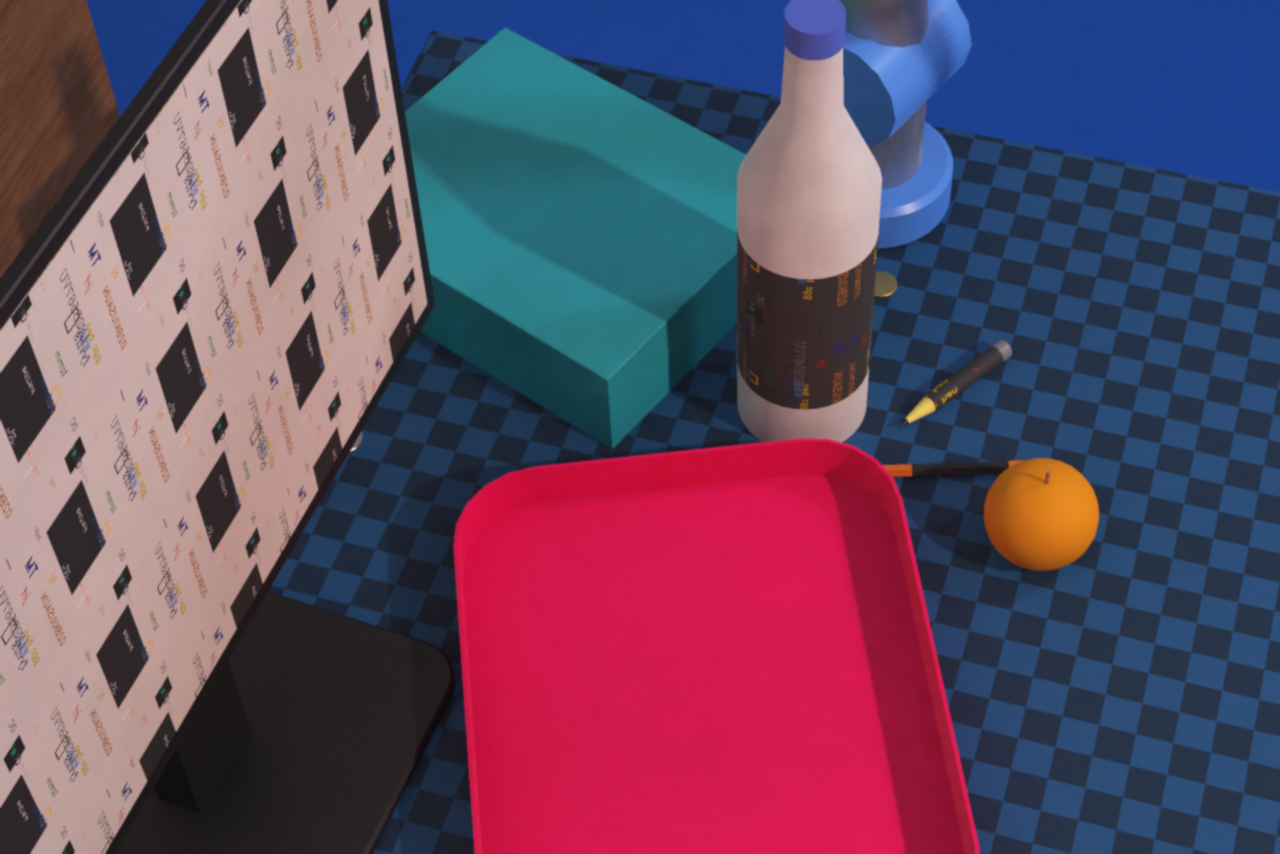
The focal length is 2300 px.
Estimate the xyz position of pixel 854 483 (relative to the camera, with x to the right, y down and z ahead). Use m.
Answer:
(0.122, 0.032, 1.309)

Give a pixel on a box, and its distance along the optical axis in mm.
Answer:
[572, 234], 1355 mm

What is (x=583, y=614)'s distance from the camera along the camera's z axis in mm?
1262

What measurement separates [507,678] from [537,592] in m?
0.057

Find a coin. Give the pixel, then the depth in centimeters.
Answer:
(884, 284), 140.5 centimeters

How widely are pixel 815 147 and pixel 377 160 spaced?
0.221 metres

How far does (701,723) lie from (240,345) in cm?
33.3

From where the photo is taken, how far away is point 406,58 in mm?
2840

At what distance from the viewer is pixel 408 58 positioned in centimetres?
284.0

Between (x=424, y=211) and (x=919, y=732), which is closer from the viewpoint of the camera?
(x=919, y=732)

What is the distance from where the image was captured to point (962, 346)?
4.512 ft

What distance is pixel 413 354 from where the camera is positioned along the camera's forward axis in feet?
4.547

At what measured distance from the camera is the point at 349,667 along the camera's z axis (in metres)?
1.237

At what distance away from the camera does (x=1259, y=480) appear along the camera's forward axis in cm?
130.6

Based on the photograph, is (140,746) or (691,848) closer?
(140,746)

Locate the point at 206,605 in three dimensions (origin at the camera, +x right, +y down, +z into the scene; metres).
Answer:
(-0.207, 0.085, 1.096)

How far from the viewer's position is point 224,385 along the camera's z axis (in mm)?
1049

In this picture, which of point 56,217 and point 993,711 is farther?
point 993,711

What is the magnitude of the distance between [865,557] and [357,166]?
1.199 feet
